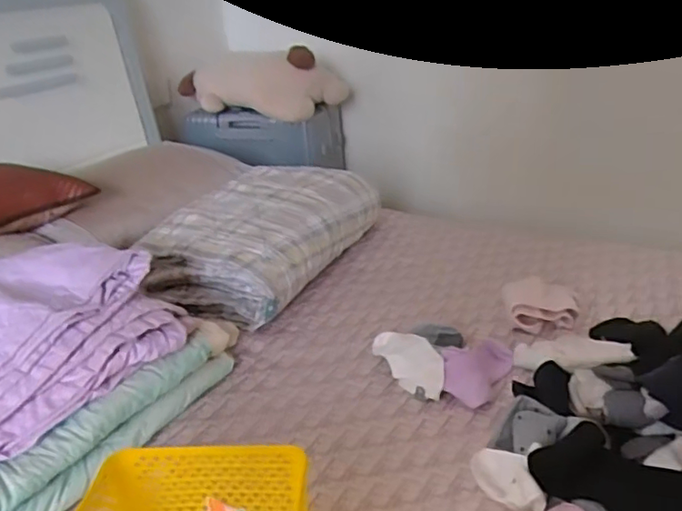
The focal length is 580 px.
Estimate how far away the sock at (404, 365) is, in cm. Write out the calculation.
Opposite edges: (381, 332), (438, 400)
Real size ≈ 12.7 cm
Size in pixels = √((438 − 381)² + (400 − 332)²) = 89 px
Distance from the camera = focal length × real size / size in pixels = 580 × 12.7 / 89 = 82.8 cm
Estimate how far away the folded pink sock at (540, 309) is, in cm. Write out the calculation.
Opposite edges: (504, 305), (578, 305)
Real size ≈ 11.9 cm
Size in pixels = 578 − 504 = 74 px
Distance from the camera = focal length × real size / size in pixels = 580 × 11.9 / 74 = 93.3 cm
